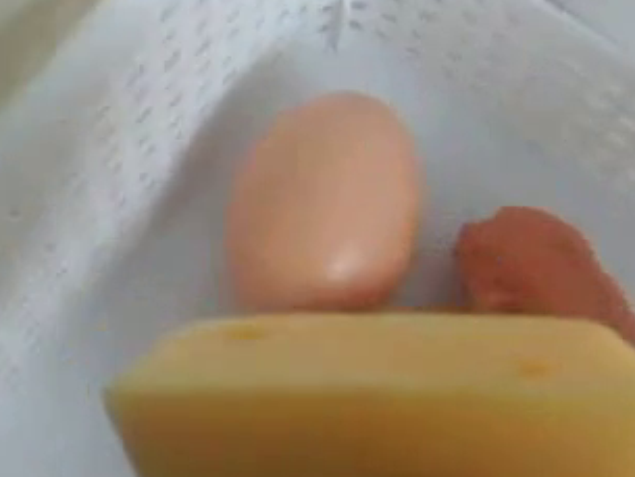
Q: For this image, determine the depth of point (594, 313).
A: 21.6 cm.
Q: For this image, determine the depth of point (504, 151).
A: 25.7 cm.
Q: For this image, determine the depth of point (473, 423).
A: 7.5 cm.
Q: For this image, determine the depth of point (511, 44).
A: 23.8 cm.
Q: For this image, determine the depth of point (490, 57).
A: 24.5 cm.
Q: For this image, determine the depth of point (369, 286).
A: 20.8 cm.
